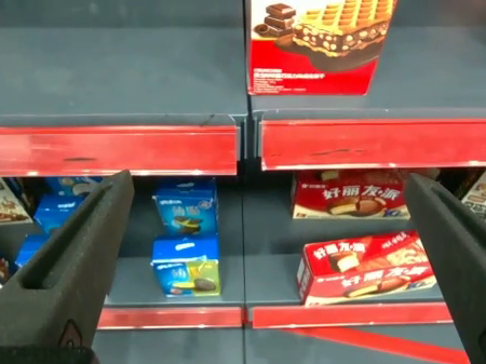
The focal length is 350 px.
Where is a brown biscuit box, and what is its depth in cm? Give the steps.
Position in the image: (315, 43)
Edge pixels: (248, 47), (381, 47)
Apparent size = 381 - 248 = 133 px
True size ~ 10.0 cm
Distance from the camera = focal length * true size / apparent size = 350 * 10.0 / 133 = 26.3 cm
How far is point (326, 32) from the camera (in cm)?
25.3
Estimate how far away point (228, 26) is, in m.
0.376
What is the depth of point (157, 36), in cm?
36.2
